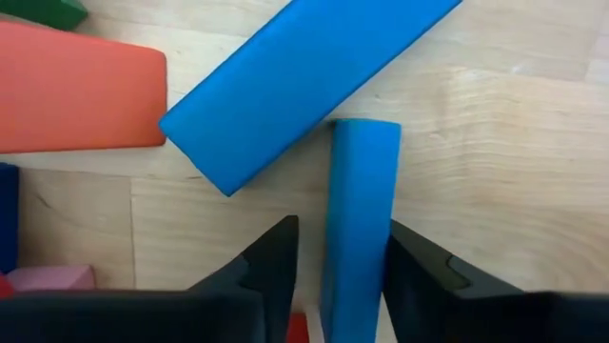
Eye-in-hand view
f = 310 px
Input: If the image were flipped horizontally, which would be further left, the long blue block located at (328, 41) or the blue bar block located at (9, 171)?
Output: the long blue block
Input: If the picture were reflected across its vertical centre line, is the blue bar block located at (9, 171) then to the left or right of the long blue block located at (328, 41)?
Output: right
